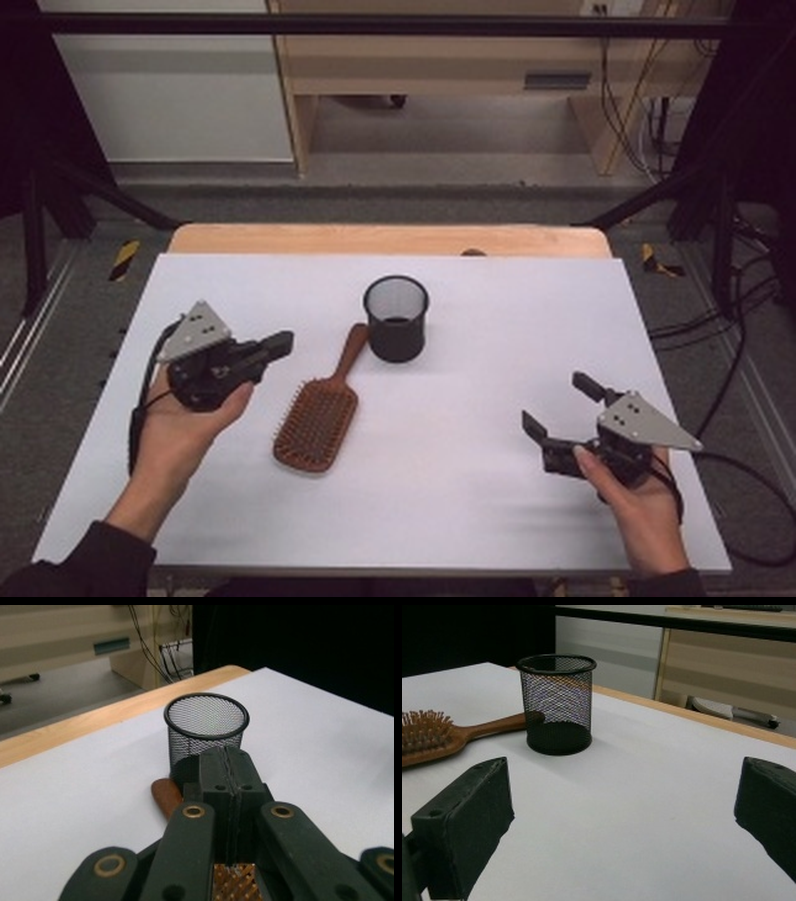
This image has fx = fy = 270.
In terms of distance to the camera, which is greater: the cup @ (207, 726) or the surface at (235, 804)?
The cup @ (207, 726) is more distant.
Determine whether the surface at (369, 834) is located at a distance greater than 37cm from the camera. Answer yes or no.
no
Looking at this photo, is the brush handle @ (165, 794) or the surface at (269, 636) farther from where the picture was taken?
The surface at (269, 636), by depth.
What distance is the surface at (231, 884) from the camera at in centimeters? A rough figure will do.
21cm or so.
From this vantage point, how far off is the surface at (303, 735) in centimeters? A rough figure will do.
The surface at (303, 735) sits about 43cm away.
